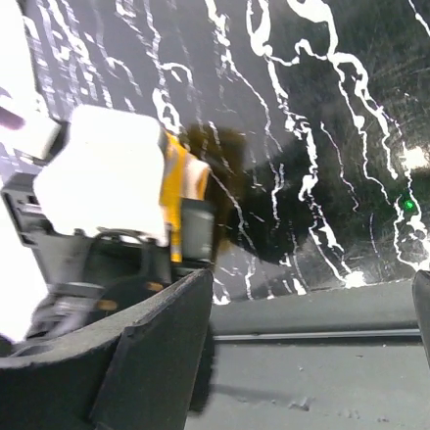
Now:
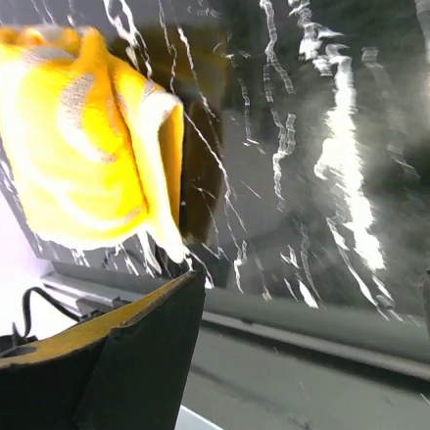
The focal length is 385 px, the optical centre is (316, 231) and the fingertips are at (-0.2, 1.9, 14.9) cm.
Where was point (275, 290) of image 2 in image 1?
[277, 291]
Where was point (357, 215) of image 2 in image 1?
[327, 222]
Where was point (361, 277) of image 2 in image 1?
[334, 264]
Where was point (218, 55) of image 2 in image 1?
[236, 134]
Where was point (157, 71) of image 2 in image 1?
[192, 149]
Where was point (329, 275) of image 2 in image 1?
[313, 268]
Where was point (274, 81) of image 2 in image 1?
[270, 146]
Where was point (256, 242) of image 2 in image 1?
[262, 256]
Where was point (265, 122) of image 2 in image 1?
[266, 171]
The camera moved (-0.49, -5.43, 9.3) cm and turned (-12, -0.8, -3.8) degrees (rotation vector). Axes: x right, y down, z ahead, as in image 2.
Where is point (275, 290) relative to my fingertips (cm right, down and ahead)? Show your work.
Match in image 1: (277, 291)
Lens distortion: small
With the camera's turn undone = (277, 291) rotated by (12, 0.8, 3.8) degrees = (282, 207)
Shift in y = 207 − 290 = -83 px
Pixels from centre = 207 − 231 = -24 px
Depth = (focal length × move down − pixels from centre × move ahead) / shift = (385 × (-5.43) − (-24) × 9.3) / (-83) = (-2090.55 − (-223.2)) / (-83) = -1867.35 / (-83) = 22.5 cm
Right of the camera = (x − centre x) × depth / focal length = (275 − 316) × 22.5 / 385 = -2.4 cm
Down from the camera = (y − centre y) × depth / focal length = (290 − 231) × 22.5 / 385 = 3.4 cm
Offset = (right, down, depth) − fingertips = (-2.4, 3.4, 22.5) − (-0.2, 1.9, 14.9) = (-2.2, 1.5, 7.6) cm
Between the fingers? no
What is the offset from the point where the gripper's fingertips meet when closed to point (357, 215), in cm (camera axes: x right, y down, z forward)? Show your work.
Match in image 1: (327, 222)
Lens distortion: small
With the camera's turn undone = (327, 222) rotated by (12, 0.8, 3.8) degrees = (336, 141)
Shift in y = 141 − 215 = -74 px
Pixels from centre = 141 − 231 = -90 px
Depth = (focal length × move down − pixels from centre × move ahead) / shift = (385 × (-5.43) − (-90) × 9.3) / (-74) = (-2090.55 − (-837)) / (-74) = -1253.55 / (-74) = 16.9 cm
Right of the camera = (x − centre x) × depth / focal length = (357 − 316) × 16.9 / 385 = 1.8 cm
Down from the camera = (y − centre y) × depth / focal length = (215 − 231) × 16.9 / 385 = -0.7 cm
Offset = (right, down, depth) − fingertips = (1.8, -0.7, 16.9) − (-0.2, 1.9, 14.9) = (2.0, -2.6, 2.0) cm
Between the fingers? no
